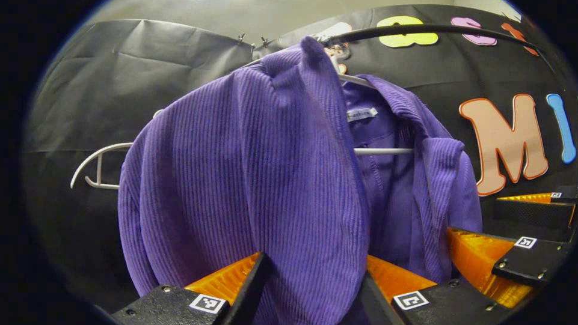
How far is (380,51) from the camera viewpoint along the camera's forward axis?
1.647 feet

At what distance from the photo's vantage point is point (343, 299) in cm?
8.1

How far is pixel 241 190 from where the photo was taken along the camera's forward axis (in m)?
0.118

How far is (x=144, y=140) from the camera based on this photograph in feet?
0.360

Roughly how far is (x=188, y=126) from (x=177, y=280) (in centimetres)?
12.0

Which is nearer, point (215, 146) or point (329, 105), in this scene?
point (329, 105)

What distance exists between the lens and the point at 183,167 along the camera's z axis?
0.380 feet

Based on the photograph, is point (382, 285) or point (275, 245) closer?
point (382, 285)

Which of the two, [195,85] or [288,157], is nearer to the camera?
[288,157]

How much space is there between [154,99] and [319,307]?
66.1 cm

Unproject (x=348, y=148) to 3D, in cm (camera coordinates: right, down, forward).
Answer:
(2.9, -0.8, 9.1)

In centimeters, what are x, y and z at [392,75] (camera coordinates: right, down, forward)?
(30.8, -30.5, 47.0)

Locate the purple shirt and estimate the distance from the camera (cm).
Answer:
(258, 187), 11.2 cm

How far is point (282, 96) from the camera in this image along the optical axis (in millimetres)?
118

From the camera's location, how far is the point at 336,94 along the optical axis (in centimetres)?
9.3

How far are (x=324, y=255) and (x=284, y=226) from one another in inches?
1.19

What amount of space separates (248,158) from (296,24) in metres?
1.133

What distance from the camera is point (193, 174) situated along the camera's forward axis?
11.6 cm
